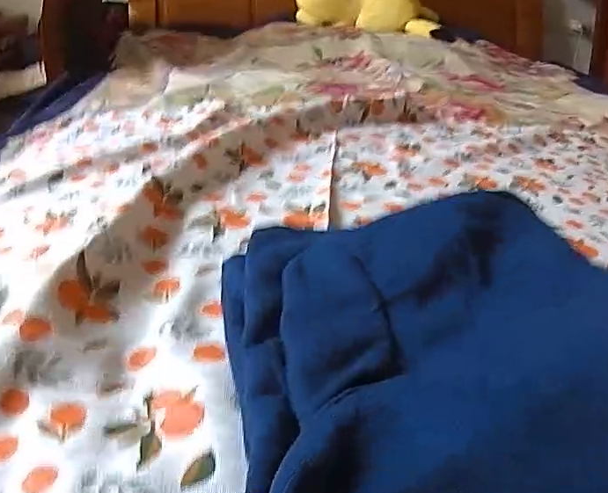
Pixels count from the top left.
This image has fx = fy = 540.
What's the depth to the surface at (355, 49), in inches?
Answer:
About 53.8 inches.
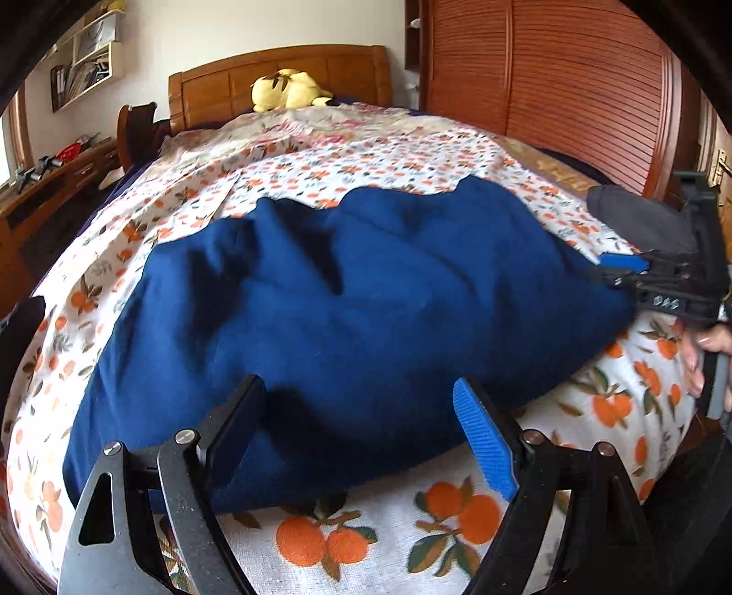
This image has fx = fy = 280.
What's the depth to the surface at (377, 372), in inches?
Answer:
About 5.0 inches.
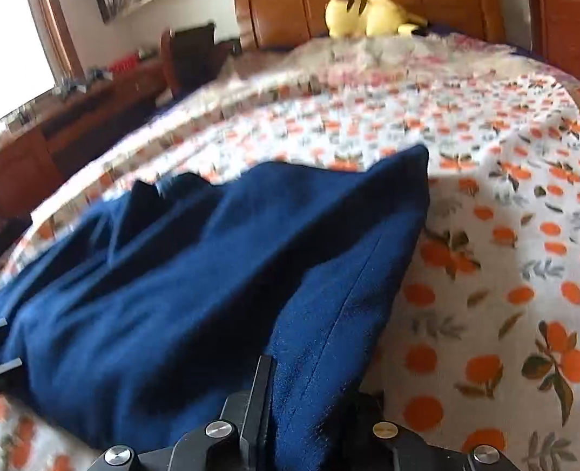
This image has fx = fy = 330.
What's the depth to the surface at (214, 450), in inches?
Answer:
About 2.6 inches.
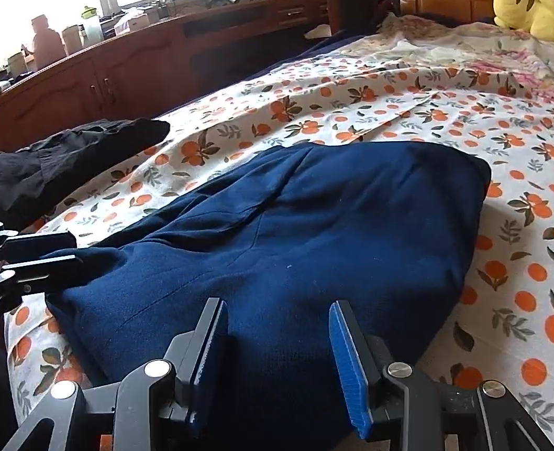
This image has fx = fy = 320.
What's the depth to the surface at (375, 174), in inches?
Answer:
About 9.4 inches.
